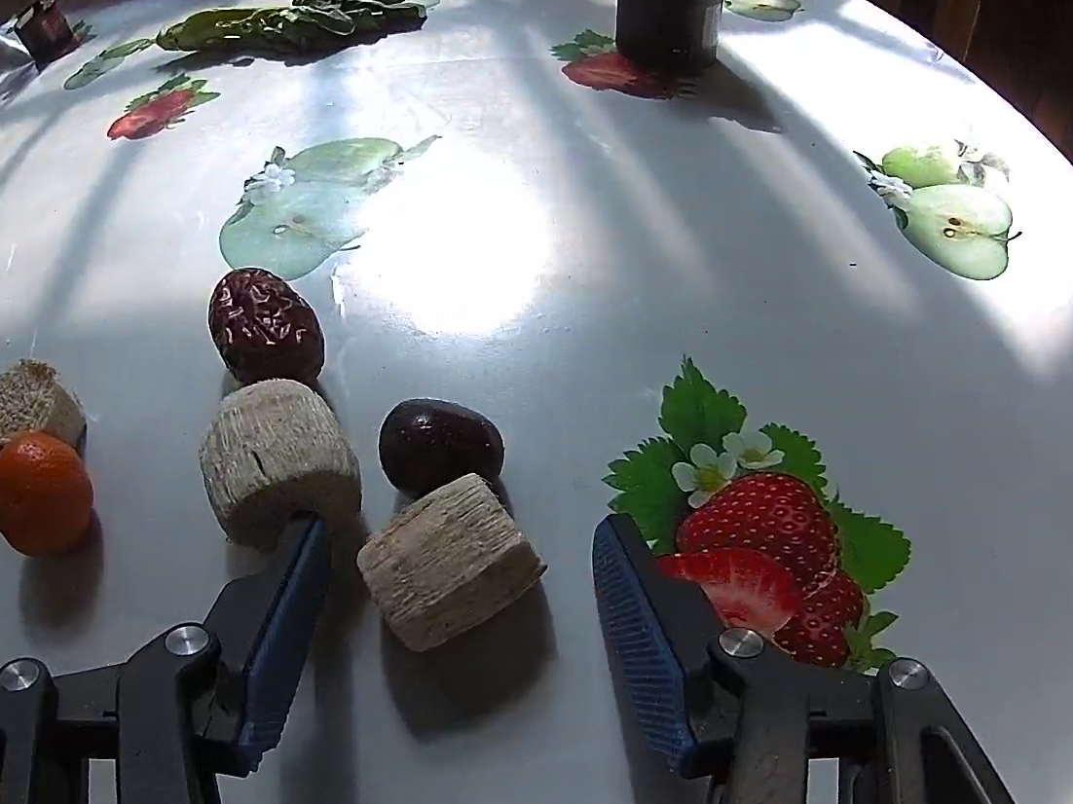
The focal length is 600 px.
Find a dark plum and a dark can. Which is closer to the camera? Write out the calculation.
Dark plum: at (440, 446), depth: about 12.4 cm
Dark can: at (665, 4), depth: about 24.5 cm
Comparison: 12.4 < 24.5
Closer to the camera: dark plum
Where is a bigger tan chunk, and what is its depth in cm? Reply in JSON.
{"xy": [280, 475], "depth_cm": 11.2}
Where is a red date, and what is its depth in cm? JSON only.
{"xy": [266, 326], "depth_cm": 14.7}
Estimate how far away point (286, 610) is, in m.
0.087
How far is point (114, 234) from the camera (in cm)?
22.2
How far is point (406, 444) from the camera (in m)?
0.125
